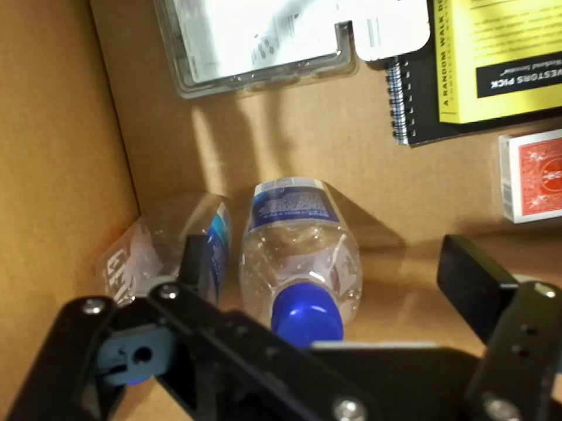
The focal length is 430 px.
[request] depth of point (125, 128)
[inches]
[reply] Maybe 13.1 inches.
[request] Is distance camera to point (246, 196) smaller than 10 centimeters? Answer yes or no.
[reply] no
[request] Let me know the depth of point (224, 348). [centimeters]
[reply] Point (224, 348) sits about 8.6 centimeters away.
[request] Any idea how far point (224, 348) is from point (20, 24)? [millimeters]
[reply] Best guess: 216 millimeters.
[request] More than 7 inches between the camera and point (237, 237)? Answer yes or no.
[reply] yes
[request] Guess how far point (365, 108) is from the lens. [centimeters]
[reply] I'd estimate 33.0 centimeters.
